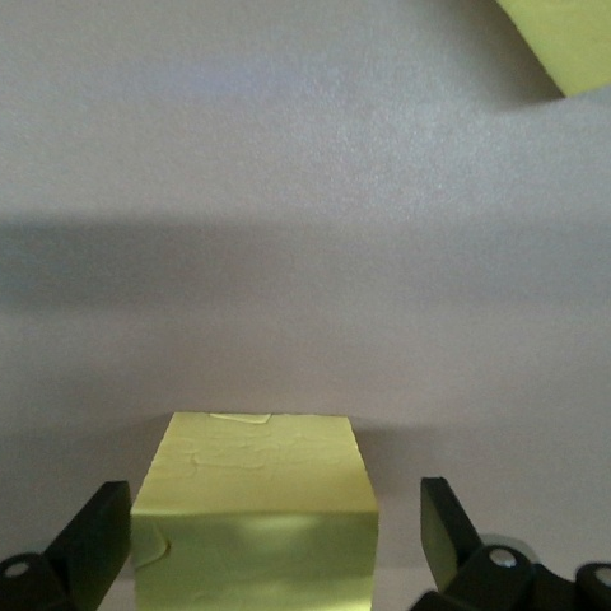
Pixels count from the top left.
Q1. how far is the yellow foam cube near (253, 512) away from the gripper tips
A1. 4.0 centimetres away.

